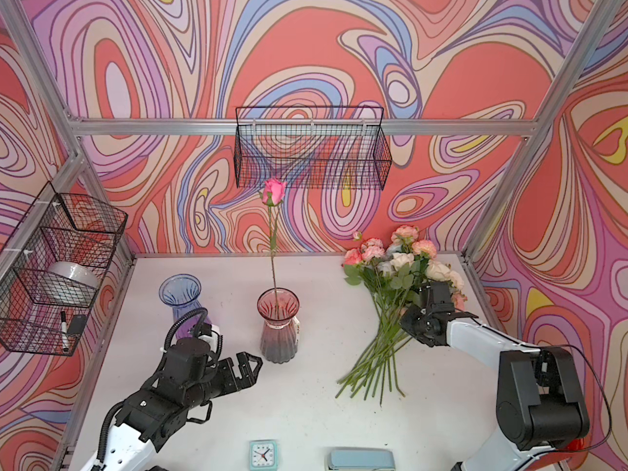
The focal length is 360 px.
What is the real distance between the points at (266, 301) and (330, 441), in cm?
36.3
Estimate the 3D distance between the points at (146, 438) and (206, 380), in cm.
15.6
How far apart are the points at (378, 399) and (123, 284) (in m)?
0.892
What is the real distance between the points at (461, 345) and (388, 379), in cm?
31.6
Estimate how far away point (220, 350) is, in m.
0.654
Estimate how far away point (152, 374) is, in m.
0.586
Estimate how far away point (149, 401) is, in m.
0.537
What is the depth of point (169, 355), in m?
0.558
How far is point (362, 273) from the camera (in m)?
1.171
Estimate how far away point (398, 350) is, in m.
0.987
